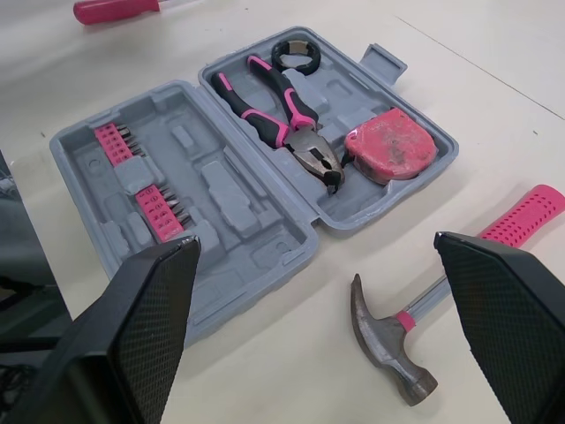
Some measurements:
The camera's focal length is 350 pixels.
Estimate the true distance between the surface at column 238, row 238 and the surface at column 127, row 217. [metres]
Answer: ~0.076m
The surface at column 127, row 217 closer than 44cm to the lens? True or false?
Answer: true
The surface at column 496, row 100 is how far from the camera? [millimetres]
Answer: ~319mm
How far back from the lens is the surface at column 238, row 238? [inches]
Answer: ~9.2in
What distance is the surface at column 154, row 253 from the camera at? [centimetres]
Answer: ~8.0cm
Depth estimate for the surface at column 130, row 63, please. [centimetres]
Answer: ~36.8cm
